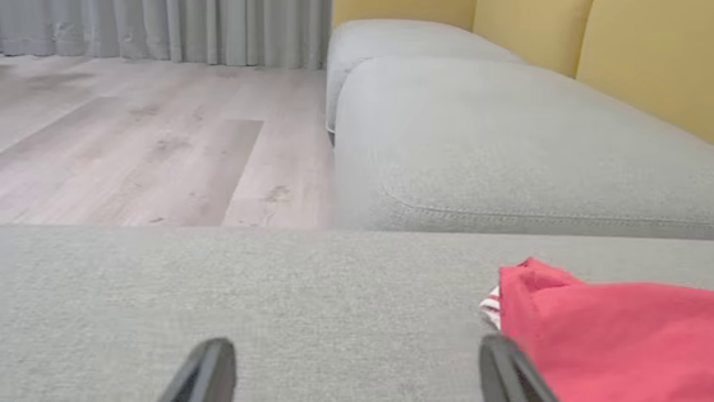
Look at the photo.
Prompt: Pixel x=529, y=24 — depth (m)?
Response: It's 2.03 m away.

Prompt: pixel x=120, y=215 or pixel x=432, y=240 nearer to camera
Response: Going with pixel x=432, y=240.

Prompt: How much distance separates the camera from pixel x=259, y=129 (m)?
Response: Maybe 2.30 m.

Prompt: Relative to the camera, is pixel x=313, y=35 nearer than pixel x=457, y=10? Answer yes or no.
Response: No.

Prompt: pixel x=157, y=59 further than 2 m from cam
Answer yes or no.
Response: Yes.

